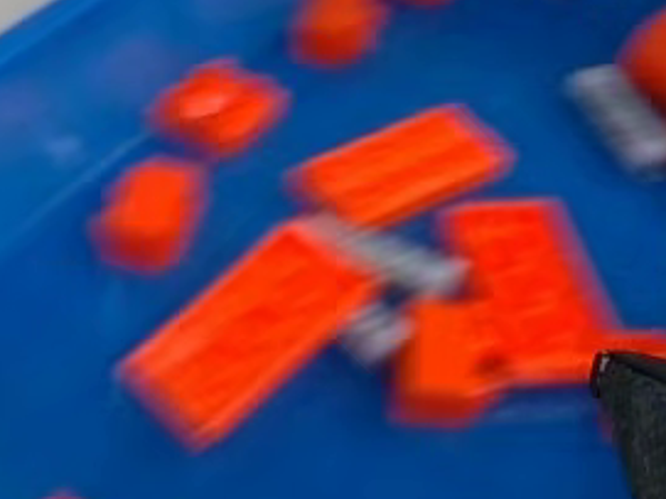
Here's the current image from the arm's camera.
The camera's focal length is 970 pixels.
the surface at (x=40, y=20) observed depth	25.9 cm.
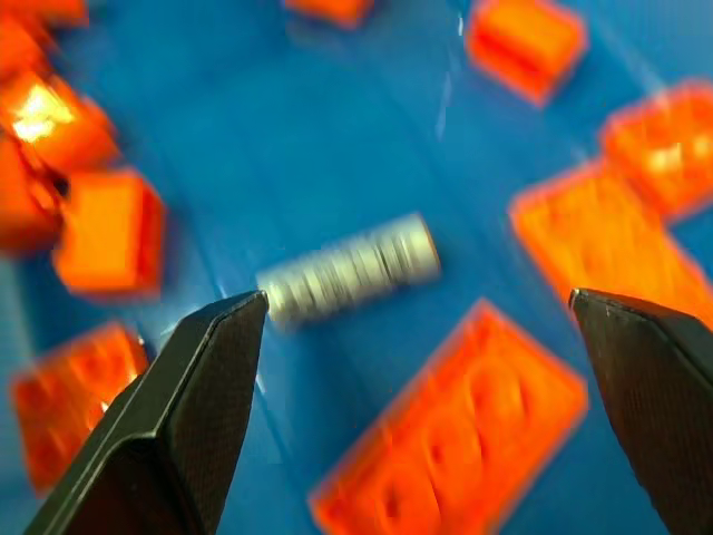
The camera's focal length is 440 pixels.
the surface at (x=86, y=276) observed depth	11.8 cm.
